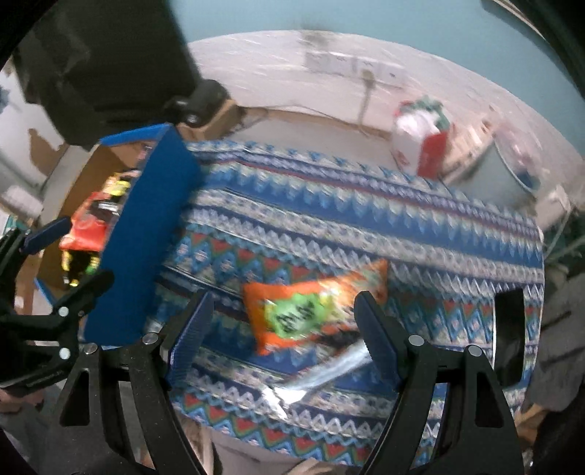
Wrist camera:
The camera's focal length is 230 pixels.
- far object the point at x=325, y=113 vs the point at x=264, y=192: the point at x=325, y=113
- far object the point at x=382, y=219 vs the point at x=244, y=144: the point at x=244, y=144
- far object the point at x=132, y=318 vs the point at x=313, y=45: the point at x=313, y=45
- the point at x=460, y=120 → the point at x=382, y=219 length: 650 millimetres
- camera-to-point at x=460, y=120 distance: 515 millimetres
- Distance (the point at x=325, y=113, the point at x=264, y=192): 682 millimetres
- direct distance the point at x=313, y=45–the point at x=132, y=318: 841 millimetres
